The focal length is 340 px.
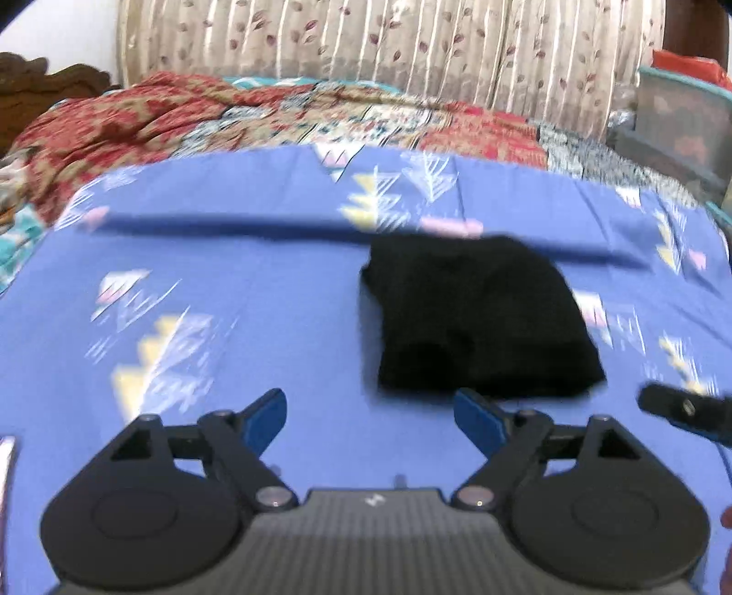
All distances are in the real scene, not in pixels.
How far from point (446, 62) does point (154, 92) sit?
95.0 cm

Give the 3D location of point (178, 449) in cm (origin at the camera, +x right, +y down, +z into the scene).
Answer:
(-5.7, 3.9, 8.2)

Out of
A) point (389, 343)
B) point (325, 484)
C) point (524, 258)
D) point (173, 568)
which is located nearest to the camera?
point (173, 568)

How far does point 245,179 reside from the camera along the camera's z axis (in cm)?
45.9

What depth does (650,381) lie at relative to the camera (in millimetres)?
278

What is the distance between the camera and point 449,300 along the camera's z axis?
26.1 cm

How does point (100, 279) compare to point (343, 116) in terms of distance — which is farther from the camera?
point (343, 116)

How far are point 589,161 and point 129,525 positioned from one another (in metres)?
0.836

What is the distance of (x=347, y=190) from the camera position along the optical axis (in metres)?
0.452

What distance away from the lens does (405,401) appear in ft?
0.862

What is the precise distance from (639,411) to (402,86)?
1.198 meters

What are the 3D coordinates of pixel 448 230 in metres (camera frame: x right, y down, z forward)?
(0.096, -0.111, 0.427)

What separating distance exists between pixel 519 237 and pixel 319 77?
3.135ft

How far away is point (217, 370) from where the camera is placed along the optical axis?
26.3 cm

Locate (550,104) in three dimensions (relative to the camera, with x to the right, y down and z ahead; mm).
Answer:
(688, -826, 1014)

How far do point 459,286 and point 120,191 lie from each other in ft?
1.918

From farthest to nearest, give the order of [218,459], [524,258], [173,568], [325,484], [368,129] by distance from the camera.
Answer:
[368,129] → [524,258] → [325,484] → [218,459] → [173,568]

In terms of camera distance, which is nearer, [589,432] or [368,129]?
[589,432]

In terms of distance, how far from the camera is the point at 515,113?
41.59 inches

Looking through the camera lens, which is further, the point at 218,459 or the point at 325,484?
the point at 325,484

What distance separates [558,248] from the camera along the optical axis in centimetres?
44.5

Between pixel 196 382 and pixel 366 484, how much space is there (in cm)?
15.6

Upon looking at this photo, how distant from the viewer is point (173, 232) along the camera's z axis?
1.422 feet
